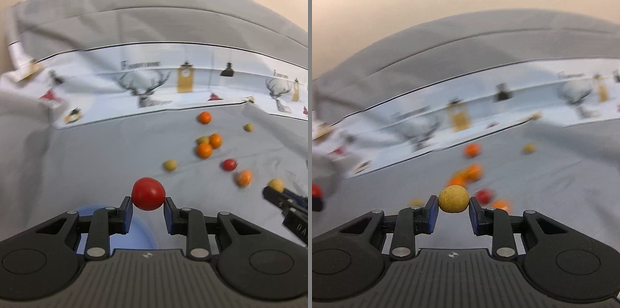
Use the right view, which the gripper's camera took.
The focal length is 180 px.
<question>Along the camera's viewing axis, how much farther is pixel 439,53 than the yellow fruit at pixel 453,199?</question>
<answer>39.6 cm</answer>
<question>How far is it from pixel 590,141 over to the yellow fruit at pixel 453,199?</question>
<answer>41.4 cm</answer>
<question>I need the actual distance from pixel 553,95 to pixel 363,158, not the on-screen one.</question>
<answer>76.2 cm</answer>
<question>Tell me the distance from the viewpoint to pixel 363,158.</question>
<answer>61.2 cm</answer>
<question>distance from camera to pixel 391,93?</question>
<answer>56.5 cm</answer>
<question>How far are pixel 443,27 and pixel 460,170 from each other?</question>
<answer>49.3 cm</answer>
